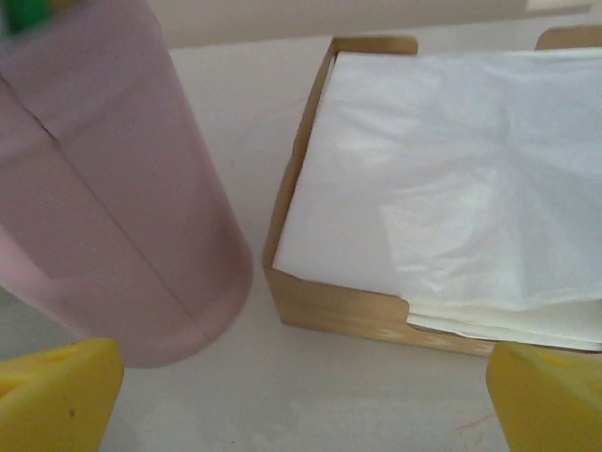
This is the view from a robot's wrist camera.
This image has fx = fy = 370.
Estimate how far from the lens the spot at column 224, row 365 is. Reply in plain English. Answer: About 18.7 cm from the camera.
What's the distance to the spot at column 343, row 26 from the camera position? Reply in plain English. Answer: Close to 41.1 cm.
Is the spot at column 525, row 82 located more distant from the camera compared to the spot at column 290, row 73? Answer: no
Next: depth of the spot at column 198, row 41 minus depth of the spot at column 156, row 140. Reply in plain English. Answer: Something like 31.6 cm.
Tell me the distance from the viewpoint to the spot at column 177, row 59. Reply in plain English. Answer: Close to 40.7 cm.
